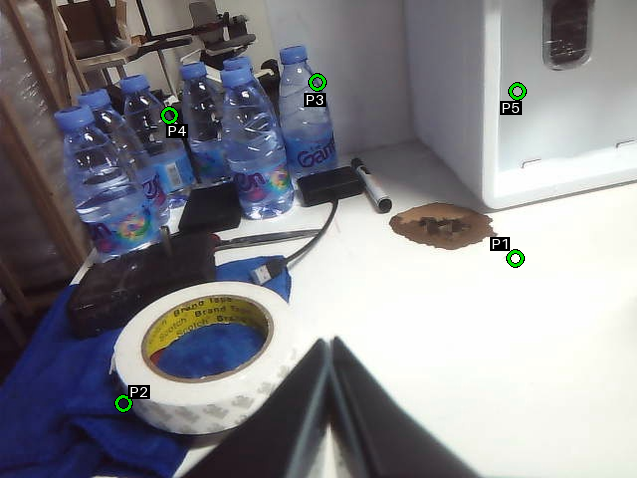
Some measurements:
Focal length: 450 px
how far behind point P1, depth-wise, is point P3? 164 mm
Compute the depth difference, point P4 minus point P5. 146 mm
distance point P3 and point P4 192 mm
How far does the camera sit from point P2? 287 mm
